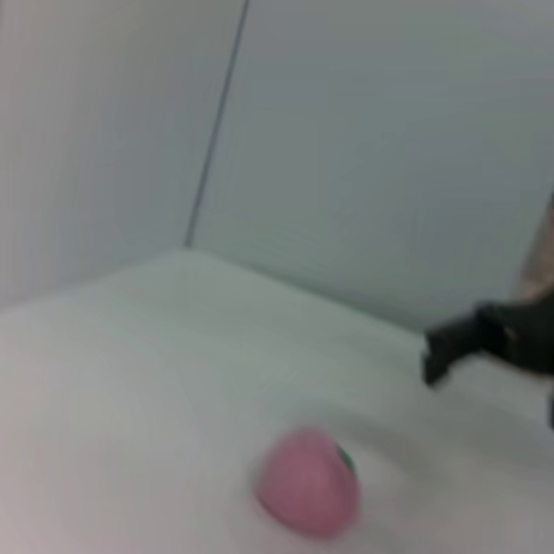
* **the peach near (308, 483) width across:** 6.0 cm.
* **the peach near (308, 483) camera distance:** 41.3 cm.
